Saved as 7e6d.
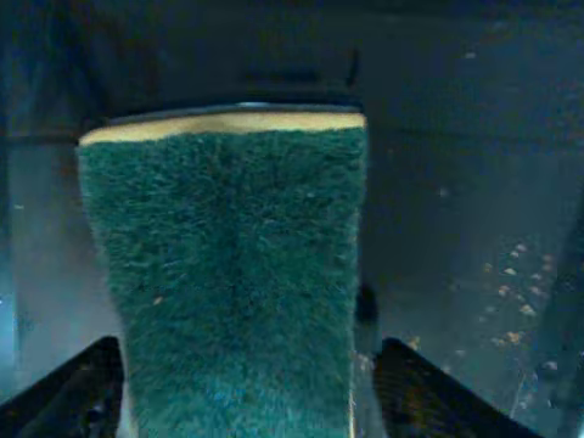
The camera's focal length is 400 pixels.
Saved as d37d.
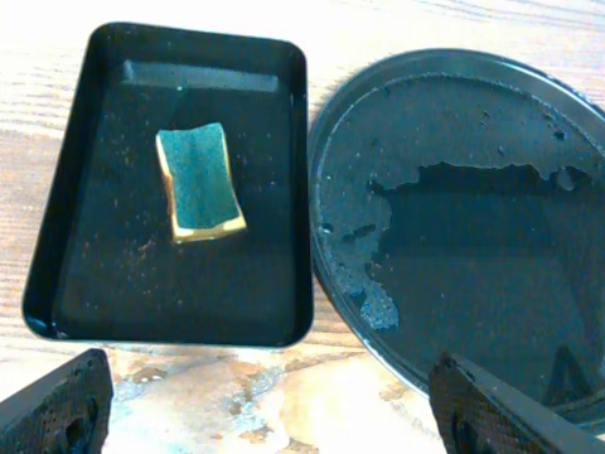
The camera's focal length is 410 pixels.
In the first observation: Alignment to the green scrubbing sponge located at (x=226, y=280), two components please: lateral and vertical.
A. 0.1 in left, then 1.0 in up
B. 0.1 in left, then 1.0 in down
A.

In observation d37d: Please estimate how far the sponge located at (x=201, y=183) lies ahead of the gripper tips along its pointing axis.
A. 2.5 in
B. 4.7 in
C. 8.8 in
C.

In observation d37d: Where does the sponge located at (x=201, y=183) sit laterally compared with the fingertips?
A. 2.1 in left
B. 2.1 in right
A.

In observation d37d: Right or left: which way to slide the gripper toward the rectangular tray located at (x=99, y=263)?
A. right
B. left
B.

